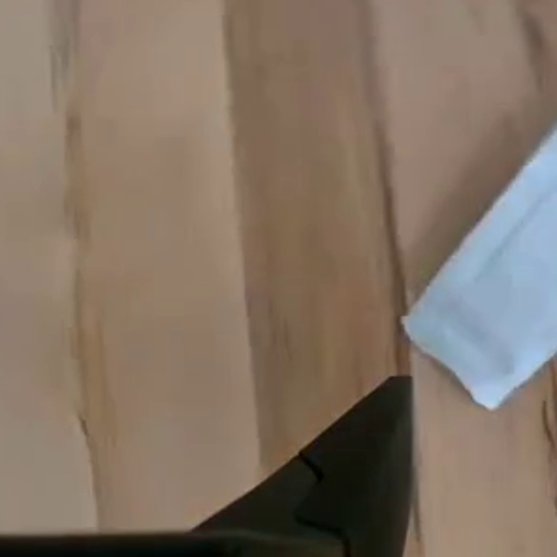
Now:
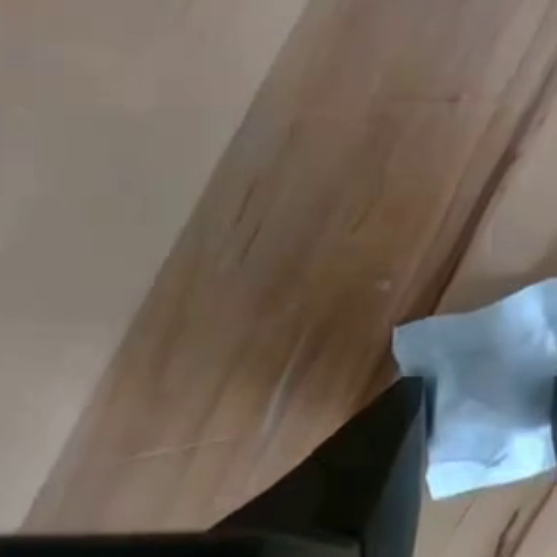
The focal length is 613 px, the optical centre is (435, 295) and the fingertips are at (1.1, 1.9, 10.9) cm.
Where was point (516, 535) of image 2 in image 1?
[553, 417]
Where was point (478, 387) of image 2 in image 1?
[468, 326]
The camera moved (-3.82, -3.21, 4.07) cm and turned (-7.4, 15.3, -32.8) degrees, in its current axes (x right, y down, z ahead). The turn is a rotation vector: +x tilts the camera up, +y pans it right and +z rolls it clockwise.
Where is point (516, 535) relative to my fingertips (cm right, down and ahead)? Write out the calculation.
Match in image 1: (553, 417)
Lens distortion: small
With the camera's turn undone = (553, 417) rotated by (7.4, -15.3, 32.8) degrees = (335, 338)
Parallax in y = 338 − 535 = -197 px
Pixels from centre = 338 − 295 = 43 px
Depth = (focal length × move down − pixels from centre × move ahead) / parallax = (613 × (-3.21) − 43 × 4.07) / (-197) = (-1967.73 − 175.01) / (-197) = -2142.74 / (-197) = 10.9 cm
Right of the camera = (x − centre x) × depth / focal length = (516 − 435) × 10.9 / 613 = 1.4 cm
Down from the camera = (y − centre y) × depth / focal length = (535 − 295) × 10.9 / 613 = 4.3 cm
Offset = (right, down, depth) − fingertips = (1.4, 4.3, 10.9) − (1.1, 1.9, 10.9) = (0.3, 2.4, 0.0) cm
Between the fingers? no
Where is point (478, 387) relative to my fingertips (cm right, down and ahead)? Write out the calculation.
Match in image 1: (468, 326)
Lens distortion: small
With the camera's turn undone = (468, 326) rotated by (7.4, -15.3, 32.8) degrees = (311, 217)
Parallax in y = 217 − 387 = -170 px
Pixels from centre = 217 − 295 = -78 px
Depth = (focal length × move down − pixels from centre × move ahead) / parallax = (613 × (-3.21) − (-78) × 4.07) / (-170) = (-1967.73 − (-317.46)) / (-170) = -1650.27 / (-170) = 9.7 cm
Right of the camera = (x − centre x) × depth / focal length = (478 − 435) × 9.7 / 613 = 0.7 cm
Down from the camera = (y − centre y) × depth / focal length = (387 − 295) × 9.7 / 613 = 1.5 cm
Offset = (right, down, depth) − fingertips = (0.7, 1.5, 9.7) − (1.1, 1.9, 10.9) = (-0.4, -0.4, -1.2) cm
Between the fingers? yes
